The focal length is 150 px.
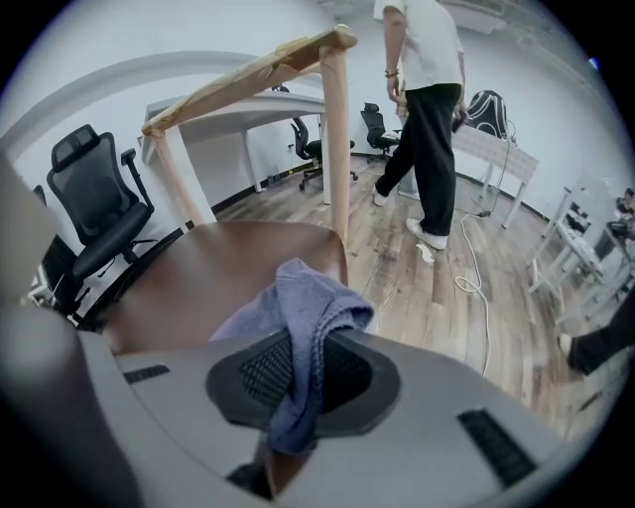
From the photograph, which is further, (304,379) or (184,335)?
(184,335)

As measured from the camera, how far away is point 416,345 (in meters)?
0.421

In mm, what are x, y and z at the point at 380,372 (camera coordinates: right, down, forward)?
(29, 49, 50)

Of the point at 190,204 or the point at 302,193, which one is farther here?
the point at 302,193

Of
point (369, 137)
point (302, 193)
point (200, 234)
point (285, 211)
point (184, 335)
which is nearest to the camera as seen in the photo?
point (184, 335)

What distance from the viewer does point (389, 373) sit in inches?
1.86

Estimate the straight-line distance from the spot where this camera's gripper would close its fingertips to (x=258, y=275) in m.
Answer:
0.097

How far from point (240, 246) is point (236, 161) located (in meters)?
1.565

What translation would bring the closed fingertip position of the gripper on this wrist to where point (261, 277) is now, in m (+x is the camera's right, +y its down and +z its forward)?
(-0.053, -0.025, 0.071)

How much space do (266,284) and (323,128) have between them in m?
1.086

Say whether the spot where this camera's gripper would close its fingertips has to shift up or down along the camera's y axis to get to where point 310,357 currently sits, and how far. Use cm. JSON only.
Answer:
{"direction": "down", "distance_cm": 1.9}

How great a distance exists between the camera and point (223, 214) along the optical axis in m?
1.288

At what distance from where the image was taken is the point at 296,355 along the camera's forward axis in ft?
0.307

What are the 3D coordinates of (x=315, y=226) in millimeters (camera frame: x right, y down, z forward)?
(6, -45, 241)

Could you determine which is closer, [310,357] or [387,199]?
[310,357]

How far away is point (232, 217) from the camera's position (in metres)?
1.220

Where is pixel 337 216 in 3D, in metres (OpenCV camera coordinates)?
(0.039, -0.055, 0.215)

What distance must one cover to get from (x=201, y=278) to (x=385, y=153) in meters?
3.282

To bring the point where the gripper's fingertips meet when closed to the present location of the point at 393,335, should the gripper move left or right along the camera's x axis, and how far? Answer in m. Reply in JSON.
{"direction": "right", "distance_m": 0.303}

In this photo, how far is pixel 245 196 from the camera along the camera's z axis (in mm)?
1541

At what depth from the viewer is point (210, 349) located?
0.062m

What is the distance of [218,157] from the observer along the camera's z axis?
1.131 meters

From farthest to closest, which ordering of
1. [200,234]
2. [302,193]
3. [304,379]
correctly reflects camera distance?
[302,193] > [200,234] > [304,379]

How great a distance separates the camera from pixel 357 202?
3.928 ft

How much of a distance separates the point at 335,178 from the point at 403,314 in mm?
578

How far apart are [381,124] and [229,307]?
340.1cm

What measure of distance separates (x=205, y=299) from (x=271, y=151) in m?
1.962
